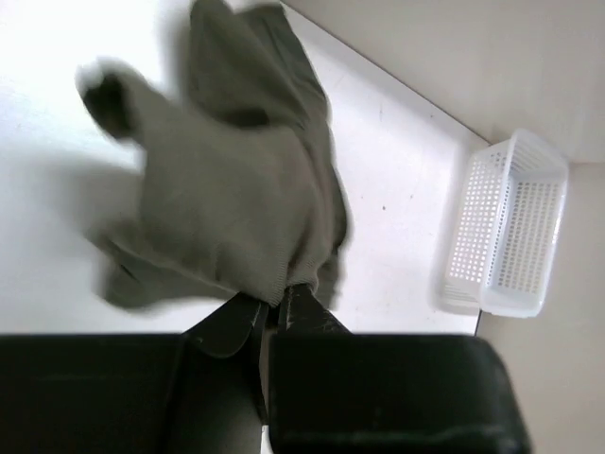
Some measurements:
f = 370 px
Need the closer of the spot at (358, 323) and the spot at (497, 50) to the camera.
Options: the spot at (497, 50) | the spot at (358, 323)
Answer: the spot at (497, 50)
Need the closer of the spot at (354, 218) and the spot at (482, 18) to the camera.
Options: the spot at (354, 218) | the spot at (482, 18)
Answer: the spot at (482, 18)
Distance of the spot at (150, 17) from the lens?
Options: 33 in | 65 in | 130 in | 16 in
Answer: 16 in
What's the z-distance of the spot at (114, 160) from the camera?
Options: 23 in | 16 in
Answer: 16 in
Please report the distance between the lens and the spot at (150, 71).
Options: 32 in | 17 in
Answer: 17 in
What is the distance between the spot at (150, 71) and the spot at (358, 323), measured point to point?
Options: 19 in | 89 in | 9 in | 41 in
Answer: 19 in
